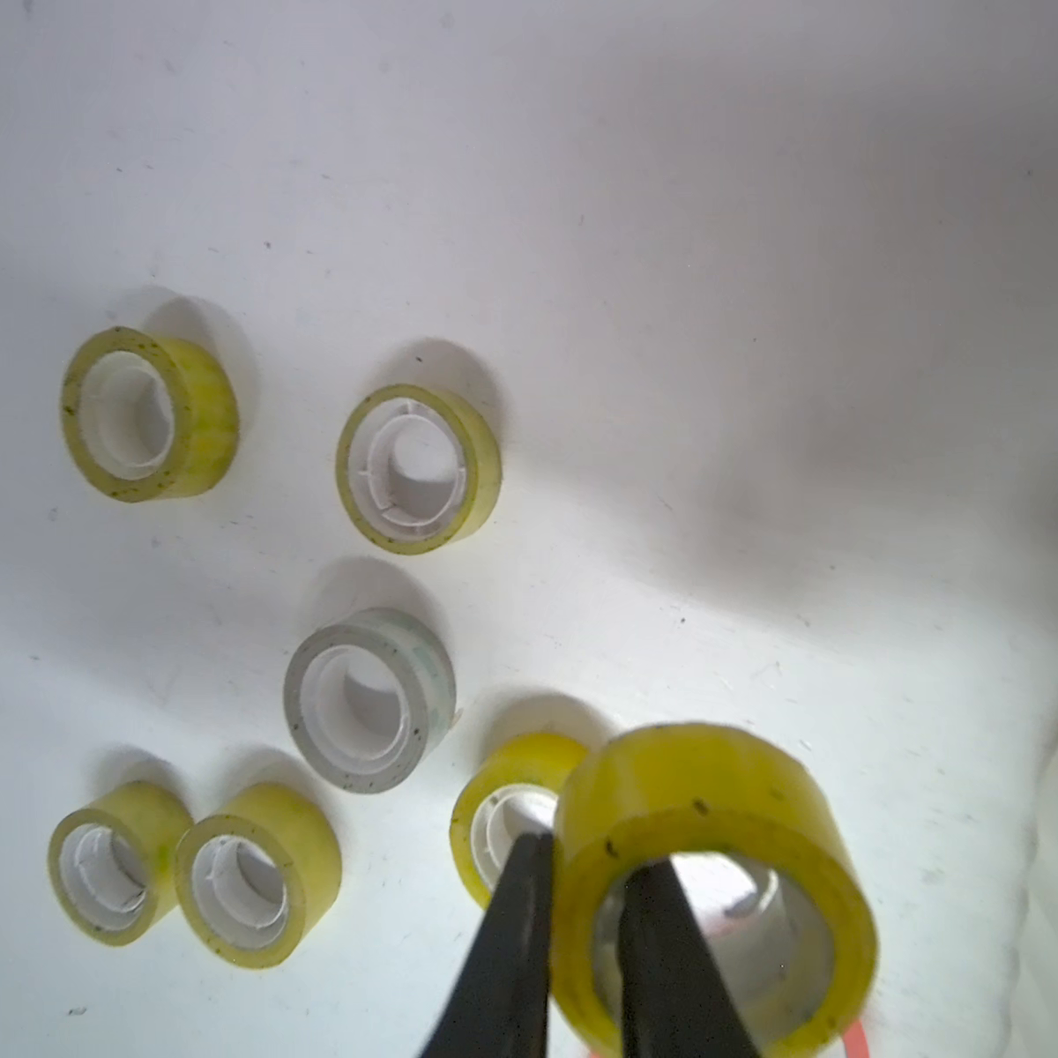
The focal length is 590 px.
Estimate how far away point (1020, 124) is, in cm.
13.3
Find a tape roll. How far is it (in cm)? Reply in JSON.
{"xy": [146, 446], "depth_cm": 18.9}
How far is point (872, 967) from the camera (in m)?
0.082
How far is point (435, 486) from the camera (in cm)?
17.1
